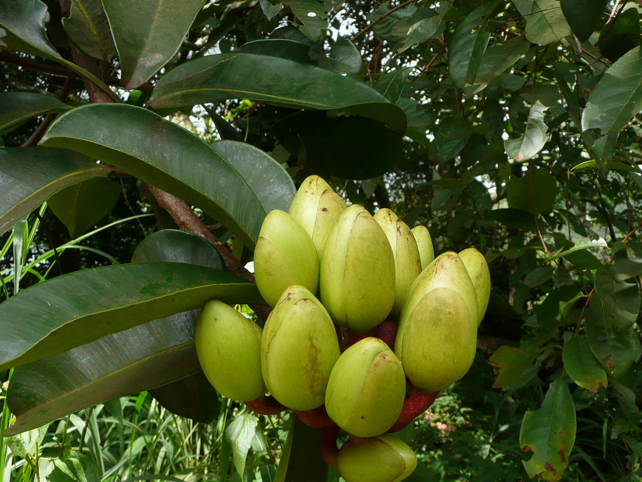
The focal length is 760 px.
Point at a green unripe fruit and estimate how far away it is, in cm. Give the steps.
Location: (438, 324)
Edge pixels: (428, 391), (449, 252)
Span in the image = √((449 - 428)² + (391 - 252)²) = 141 px
Physical span ≈ 8.8 cm
Distance = focal length × physical span / span in the image = 760 × 8.8 / 141 = 47.4 cm
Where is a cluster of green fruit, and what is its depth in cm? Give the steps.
Location: (349, 328)
Edge pixels: (324, 457), (387, 209)
Span in the image = √((387 - 324)² + (457 - 209)²) = 256 px
Physical span ≈ 16.8 cm
Distance = focal length × physical span / span in the image = 760 × 16.8 / 256 = 49.9 cm
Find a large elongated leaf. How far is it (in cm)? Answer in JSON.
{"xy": [91, 310], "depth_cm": 45.2}
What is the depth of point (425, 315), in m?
0.473
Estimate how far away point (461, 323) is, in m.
0.474
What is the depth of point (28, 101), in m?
0.636
